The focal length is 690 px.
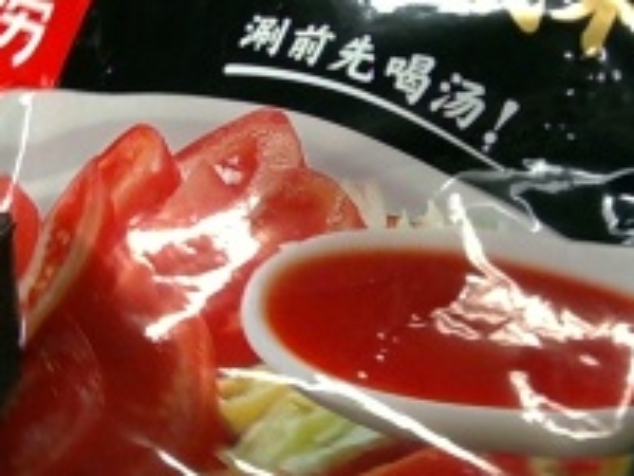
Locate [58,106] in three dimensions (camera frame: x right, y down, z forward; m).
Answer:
(-0.042, -0.022, 0.108)

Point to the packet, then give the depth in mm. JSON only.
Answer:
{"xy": [391, 55], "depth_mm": 97}

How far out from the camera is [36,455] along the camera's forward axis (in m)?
0.076

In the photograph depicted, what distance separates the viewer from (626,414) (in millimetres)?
78

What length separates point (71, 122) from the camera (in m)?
0.106

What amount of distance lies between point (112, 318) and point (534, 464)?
5.3 cm

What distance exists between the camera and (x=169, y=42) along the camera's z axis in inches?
4.25

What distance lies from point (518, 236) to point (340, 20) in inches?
1.58

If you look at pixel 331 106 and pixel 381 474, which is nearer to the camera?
pixel 381 474

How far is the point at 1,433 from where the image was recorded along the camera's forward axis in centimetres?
7.8

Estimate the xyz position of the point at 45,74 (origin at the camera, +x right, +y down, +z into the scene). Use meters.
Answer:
(-0.046, -0.028, 0.111)

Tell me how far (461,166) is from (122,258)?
0.047 meters

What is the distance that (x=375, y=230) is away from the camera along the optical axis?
90mm

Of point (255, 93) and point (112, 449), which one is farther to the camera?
point (255, 93)

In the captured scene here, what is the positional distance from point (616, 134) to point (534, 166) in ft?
0.034

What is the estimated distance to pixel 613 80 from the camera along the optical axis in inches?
3.56

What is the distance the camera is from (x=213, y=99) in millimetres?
102
